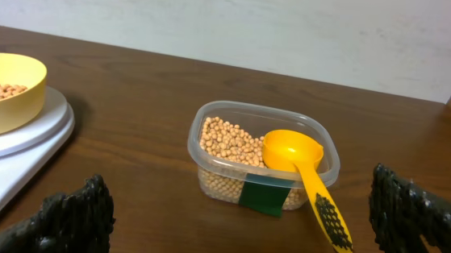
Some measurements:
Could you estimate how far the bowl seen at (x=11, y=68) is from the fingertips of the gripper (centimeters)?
35.5 centimeters
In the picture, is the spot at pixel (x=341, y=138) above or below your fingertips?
Above
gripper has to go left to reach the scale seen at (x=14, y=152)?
Yep
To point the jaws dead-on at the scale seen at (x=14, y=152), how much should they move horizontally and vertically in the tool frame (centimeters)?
Left: 22.5 centimeters; down: 8.2 centimeters
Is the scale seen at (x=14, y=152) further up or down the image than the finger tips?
Up
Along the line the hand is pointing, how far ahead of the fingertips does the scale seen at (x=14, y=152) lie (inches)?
5.8 inches
